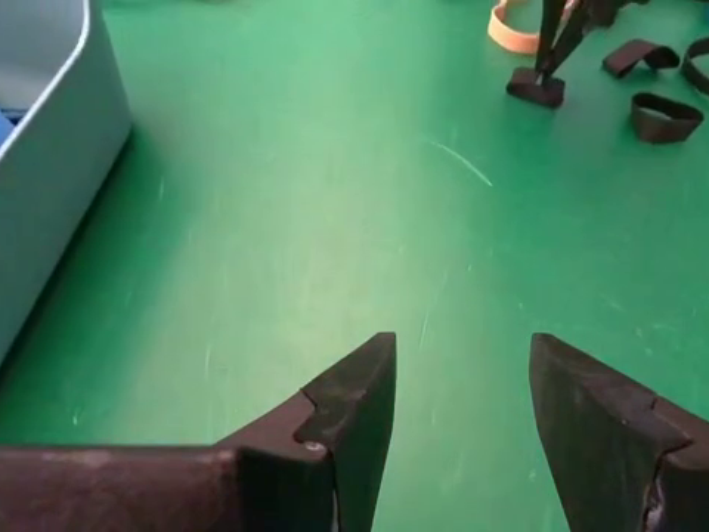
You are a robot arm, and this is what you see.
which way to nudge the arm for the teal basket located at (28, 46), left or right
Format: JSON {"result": "left"}
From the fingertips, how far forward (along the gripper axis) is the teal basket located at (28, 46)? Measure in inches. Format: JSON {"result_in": 8.0}
